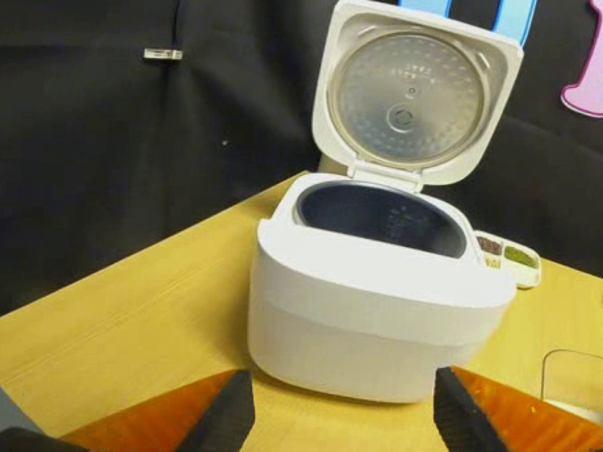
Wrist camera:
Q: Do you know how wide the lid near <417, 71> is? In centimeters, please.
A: 23.8 centimeters or so.
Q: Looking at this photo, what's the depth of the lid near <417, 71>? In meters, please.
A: About 0.495 meters from the camera.
